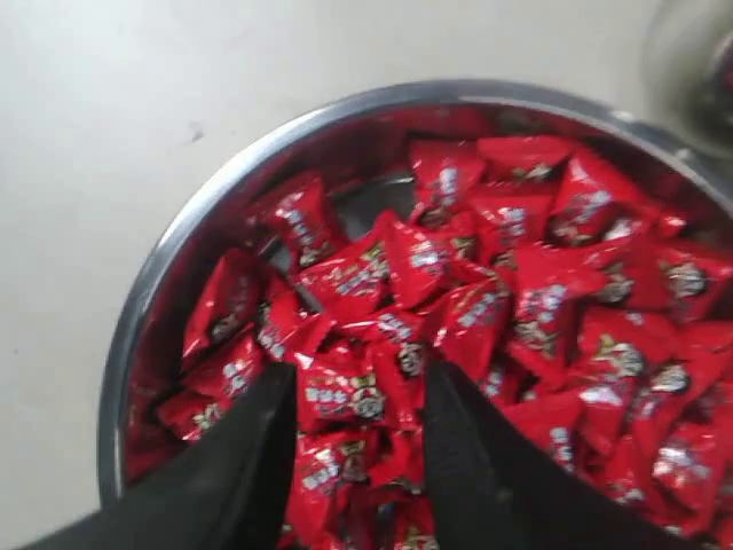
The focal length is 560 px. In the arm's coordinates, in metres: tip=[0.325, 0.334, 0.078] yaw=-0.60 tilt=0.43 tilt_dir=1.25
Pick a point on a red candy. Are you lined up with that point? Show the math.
Red candy: pixel (304, 220)
Where the gripper would land: (384, 359)
Offset right in the image ≈ -0.030 m
Offset up in the image ≈ 0.047 m
Image right, in the arm's axes = (cos(yaw), sin(yaw)) = (cos(-0.60), sin(-0.60)) = (0.825, -0.565)
Image up, in the arm's axes = (-sin(yaw), cos(yaw)) = (0.565, 0.825)
Move = offset right * image right + offset up * image up = -0.030 * (0.825, -0.565) + 0.047 * (0.565, 0.825) = (0.002, 0.056) m
New position = tip + move = (0.325, 0.334) + (0.002, 0.056) = (0.327, 0.390) m
Length of the move = sqrt(0.002^2 + 0.056^2) = 0.056 m
Lined up (within 0.02 m)? 0.056 >= 0.02, so no
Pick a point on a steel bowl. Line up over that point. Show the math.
Steel bowl: pixel (345, 136)
Where the gripper would land: (384, 359)
Offset right in the image ≈ -0.014 m
Offset up in the image ≈ 0.075 m
Image right, in the arm's axes = (cos(yaw), sin(yaw)) = (cos(-0.60), sin(-0.60)) = (0.825, -0.565)
Image up, in the arm's axes = (-sin(yaw), cos(yaw)) = (0.565, 0.825)
Move = offset right * image right + offset up * image up = -0.014 * (0.825, -0.565) + 0.075 * (0.565, 0.825) = (0.031, 0.070) m
New position = tip + move = (0.325, 0.334) + (0.031, 0.070) = (0.356, 0.404) m
Length of the move = sqrt(0.031^2 + 0.070^2) = 0.077 m
Lined up before moving (within 0.02 m)? 0.077 >= 0.02, so no
